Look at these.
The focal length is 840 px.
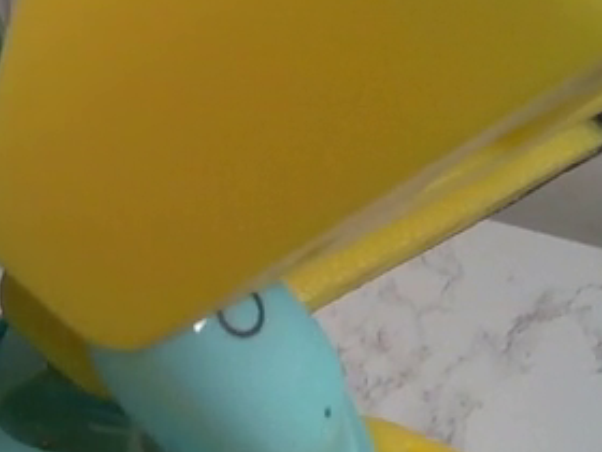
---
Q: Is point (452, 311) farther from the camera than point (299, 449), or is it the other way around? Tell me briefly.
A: Ranking point (452, 311) and point (299, 449) by depth, the farther comes out as point (452, 311).
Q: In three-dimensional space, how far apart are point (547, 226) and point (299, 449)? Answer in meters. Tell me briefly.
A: The segment joining point (547, 226) and point (299, 449) has a length of 0.743 m.
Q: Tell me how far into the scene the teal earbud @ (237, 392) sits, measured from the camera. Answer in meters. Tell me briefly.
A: Along the camera's viewing axis, the teal earbud @ (237, 392) is 0.055 m out.
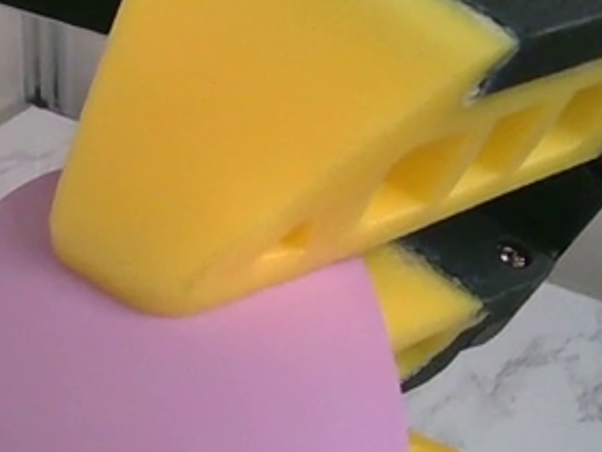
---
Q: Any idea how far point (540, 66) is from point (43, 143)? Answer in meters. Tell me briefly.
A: The Euclidean distance from point (540, 66) to point (43, 143) measures 0.770 m.
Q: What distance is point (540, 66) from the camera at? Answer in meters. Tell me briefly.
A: Point (540, 66) sits 0.070 m from the camera.
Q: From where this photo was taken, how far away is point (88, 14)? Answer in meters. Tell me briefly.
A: The camera is separated from point (88, 14) by 0.158 m.
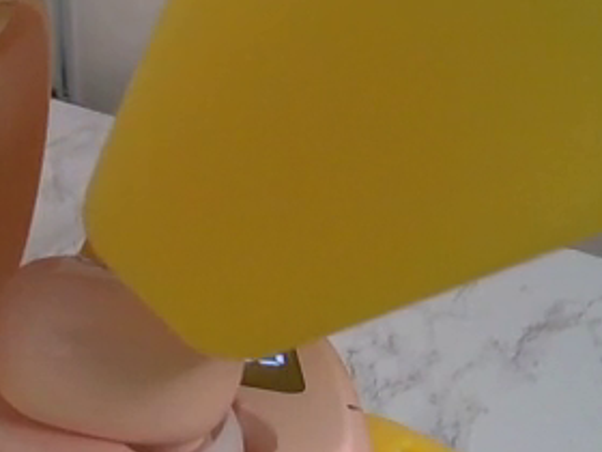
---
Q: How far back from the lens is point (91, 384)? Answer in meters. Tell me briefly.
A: In this image, the depth of point (91, 384) is roughly 0.064 m.
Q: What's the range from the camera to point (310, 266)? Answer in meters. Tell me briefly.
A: Along the camera's viewing axis, point (310, 266) is 0.051 m out.
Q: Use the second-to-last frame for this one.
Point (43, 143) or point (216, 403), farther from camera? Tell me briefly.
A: Of point (43, 143) and point (216, 403), the more distant from the viewpoint is point (43, 143).
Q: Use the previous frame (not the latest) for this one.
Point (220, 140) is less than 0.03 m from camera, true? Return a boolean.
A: false
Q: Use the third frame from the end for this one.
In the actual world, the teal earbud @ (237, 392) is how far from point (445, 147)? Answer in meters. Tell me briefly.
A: The distance separating the teal earbud @ (237, 392) and point (445, 147) is roughly 0.023 m.
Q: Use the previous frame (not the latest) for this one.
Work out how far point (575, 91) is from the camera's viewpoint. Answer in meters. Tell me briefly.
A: The range from the camera to point (575, 91) is 0.081 m.
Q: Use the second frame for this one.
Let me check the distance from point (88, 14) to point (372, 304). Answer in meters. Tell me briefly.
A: Measured in 3D, the distance from point (88, 14) to point (372, 304) is 0.105 m.
